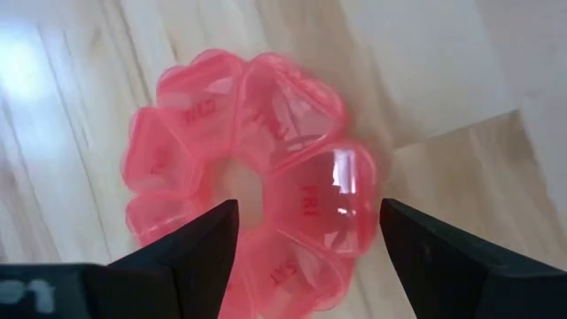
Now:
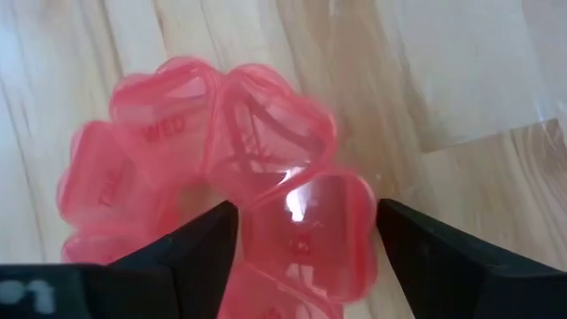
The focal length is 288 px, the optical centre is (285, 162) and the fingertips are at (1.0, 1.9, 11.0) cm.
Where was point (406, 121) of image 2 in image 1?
[382, 122]
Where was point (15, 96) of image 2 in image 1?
[72, 109]
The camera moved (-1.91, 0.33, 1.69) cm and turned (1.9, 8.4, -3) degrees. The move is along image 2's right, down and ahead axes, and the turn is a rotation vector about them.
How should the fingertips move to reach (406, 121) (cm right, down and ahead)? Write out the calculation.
Same point in image 1: (382, 122)
Lens distortion: small
With the camera's turn undone = (382, 122) rotated by (-1.9, -8.4, 3) degrees = (338, 137)
Shift in x = 338 - 406 = -68 px
Pixels from centre = 338 - 285 = 53 px
Depth = (focal length × move right - pixels from centre × move ahead) / shift = (288 × (-1.91) - 53 × 1.69) / (-68) = (-550.08 - 89.57) / (-68) = -639.65 / (-68) = 9.4 cm
Right of the camera = (x - centre x) × depth / focal length = (406 - 285) × 9.4 / 288 = 3.9 cm
Down from the camera = (y - centre y) × depth / focal length = (121 - 162) × 9.4 / 288 = -1.3 cm
From the fingertips = (right, down, depth) - fingertips = (3.9, -1.3, 9.4) - (1.0, 1.9, 11.0) = (2.9, -3.2, -1.6) cm
Is that point where the fingertips would close? no
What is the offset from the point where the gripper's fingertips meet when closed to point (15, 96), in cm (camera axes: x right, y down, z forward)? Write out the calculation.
Same point in image 1: (72, 109)
Lens distortion: small, but the parallax is too slight for a reliable depth
Depth by eye ≈ 12.9 cm
Right of the camera ≈ -12.3 cm
Down from the camera ≈ -3.0 cm
From the fingertips = (right, down, depth) - fingertips = (-12.3, -3.0, 12.9) - (1.0, 1.9, 11.0) = (-13.3, -4.9, 1.9) cm
Is that point where the fingertips would close? no
